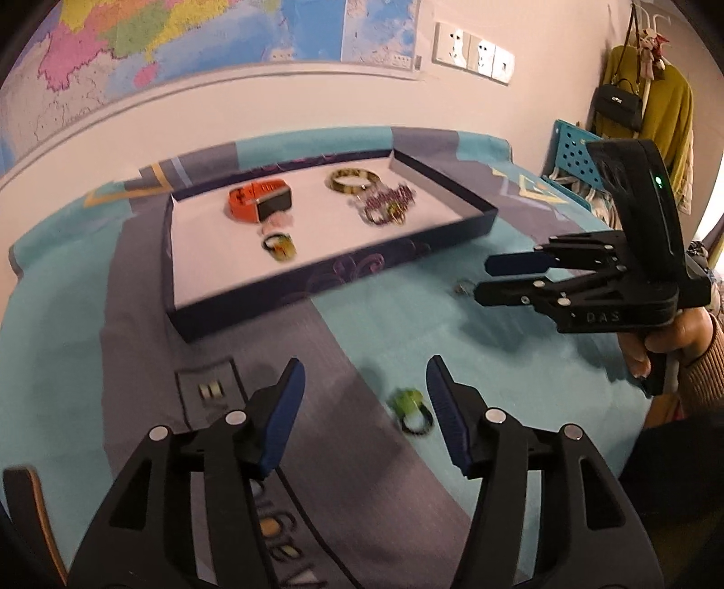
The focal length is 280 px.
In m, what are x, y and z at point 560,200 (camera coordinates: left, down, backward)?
(-0.366, -0.171, -0.402)

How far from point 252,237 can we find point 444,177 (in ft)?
0.737

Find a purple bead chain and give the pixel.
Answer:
(387, 198)

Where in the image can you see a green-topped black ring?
(412, 410)

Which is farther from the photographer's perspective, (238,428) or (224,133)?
(224,133)

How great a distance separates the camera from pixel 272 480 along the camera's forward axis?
104 millimetres

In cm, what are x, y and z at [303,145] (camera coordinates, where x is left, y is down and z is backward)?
(8.8, -21.4, -35.8)

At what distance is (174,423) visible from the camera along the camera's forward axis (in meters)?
0.113

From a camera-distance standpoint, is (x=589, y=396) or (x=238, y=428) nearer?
(x=238, y=428)

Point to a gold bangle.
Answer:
(353, 181)

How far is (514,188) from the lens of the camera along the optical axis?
390 millimetres

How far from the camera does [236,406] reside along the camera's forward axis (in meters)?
0.129

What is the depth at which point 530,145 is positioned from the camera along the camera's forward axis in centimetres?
64.1

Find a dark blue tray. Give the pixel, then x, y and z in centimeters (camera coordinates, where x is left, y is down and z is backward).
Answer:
(326, 276), at (2.5, -1.0, -18.2)

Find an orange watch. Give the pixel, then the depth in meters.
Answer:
(257,204), 0.229 meters

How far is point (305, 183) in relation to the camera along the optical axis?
1.012ft

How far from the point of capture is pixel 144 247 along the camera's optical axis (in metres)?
0.209

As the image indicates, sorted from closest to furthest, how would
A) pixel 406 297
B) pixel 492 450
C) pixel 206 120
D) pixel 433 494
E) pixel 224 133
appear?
pixel 492 450 < pixel 433 494 < pixel 406 297 < pixel 206 120 < pixel 224 133

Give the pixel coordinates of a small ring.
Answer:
(279, 246)

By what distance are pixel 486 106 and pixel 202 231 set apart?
615 millimetres

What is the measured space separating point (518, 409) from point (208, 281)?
9.13 inches

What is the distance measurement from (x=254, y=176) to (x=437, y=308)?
0.242 meters

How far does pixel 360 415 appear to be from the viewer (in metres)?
0.135
